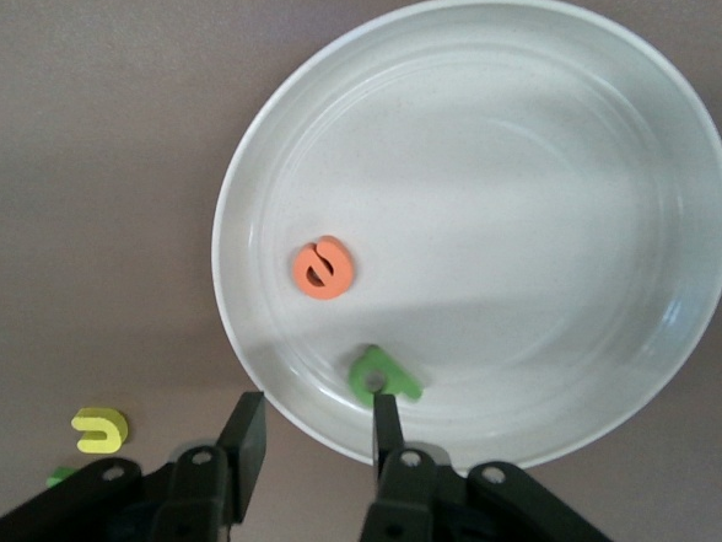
The alignment correction needed for the beige plate @ (644, 113) in the end effector's frame is 11.7 cm to the right and 10.7 cm up.
The remaining forward travel before the fingers are even with the beige plate @ (644, 113) is 1.8 cm.
